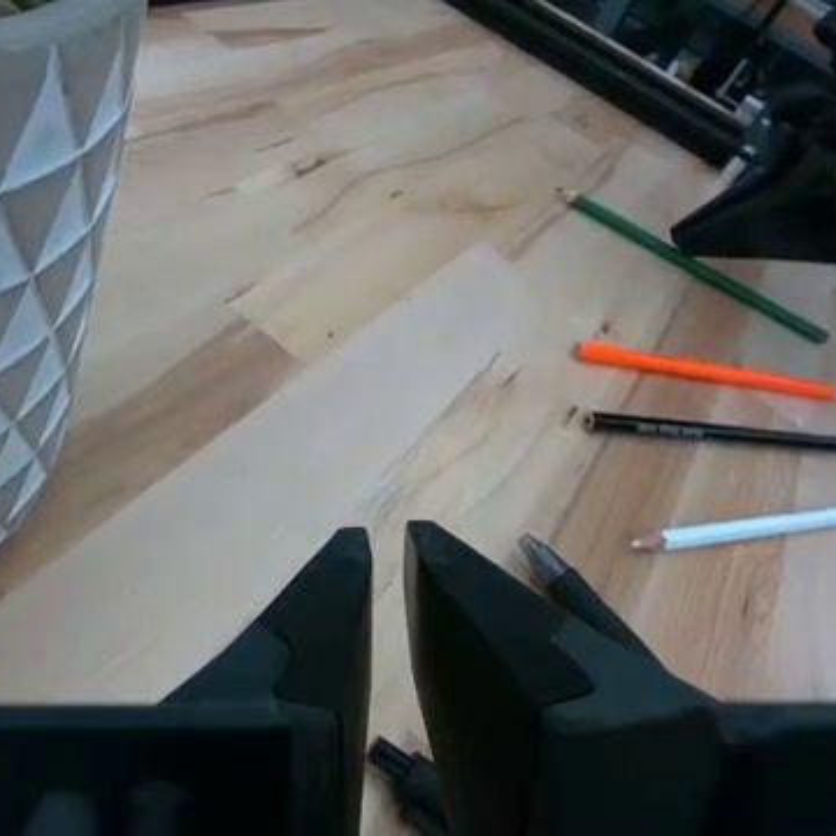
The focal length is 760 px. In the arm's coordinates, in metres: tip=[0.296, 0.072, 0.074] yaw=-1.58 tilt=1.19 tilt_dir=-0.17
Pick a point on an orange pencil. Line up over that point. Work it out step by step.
Orange pencil: at (597, 351)
Going straight down, the gripper lands at: (224, 770)
Offset right in the picture: about 0.144 m
Offset up in the picture: about 0.191 m
Picture right, in the arm's axes = (cos(yaw), sin(yaw)) = (cos(-1.58), sin(-1.58)) = (-0.009, -1.000)
Picture up, in the arm's axes = (-sin(yaw), cos(yaw)) = (1.000, -0.009)
Move = offset right * picture right + offset up * picture up = 0.144 * (-0.009, -1.000) + 0.191 * (1.000, -0.009) = (0.190, -0.146) m
Goal = tip + move = (0.296, 0.072) + (0.190, -0.146) = (0.486, -0.074) m
Length of the move = sqrt(0.190^2 + (-0.146)^2) = 0.240 m
Lined up to begin with (within 0.02 m)? 0.240 >= 0.02, so no
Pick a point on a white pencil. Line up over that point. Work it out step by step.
White pencil: at (788, 523)
Going straight down, the gripper lands at: (224, 770)
Offset right in the picture: about 0.211 m
Offset up in the picture: about 0.118 m
Picture right, in the arm's axes = (cos(yaw), sin(yaw)) = (cos(-1.58), sin(-1.58)) = (-0.009, -1.000)
Picture up, in the arm's axes = (-sin(yaw), cos(yaw)) = (1.000, -0.009)
Move = offset right * picture right + offset up * picture up = 0.211 * (-0.009, -1.000) + 0.118 * (1.000, -0.009) = (0.116, -0.212) m
Goal = tip + move = (0.296, 0.072) + (0.116, -0.212) = (0.412, -0.140) m
Length of the move = sqrt(0.116^2 + (-0.212)^2) = 0.242 m
Lined up to begin with (within 0.02 m)? 0.242 >= 0.02, so no
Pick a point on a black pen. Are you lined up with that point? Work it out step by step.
Black pen: at (602, 421)
Going straight down, the gripper lands at: (224, 770)
Offset right in the picture: about 0.134 m
Offset up in the picture: about 0.146 m
Picture right, in the arm's axes = (cos(yaw), sin(yaw)) = (cos(-1.58), sin(-1.58)) = (-0.009, -1.000)
Picture up, in the arm's axes = (-sin(yaw), cos(yaw)) = (1.000, -0.009)
Move = offset right * picture right + offset up * picture up = 0.134 * (-0.009, -1.000) + 0.146 * (1.000, -0.009) = (0.145, -0.135) m
Goal = tip + move = (0.296, 0.072) + (0.145, -0.135) = (0.441, -0.063) m
Length of the move = sqrt(0.145^2 + (-0.135)^2) = 0.198 m
Lined up (within 0.02 m)? 0.198 >= 0.02, so no
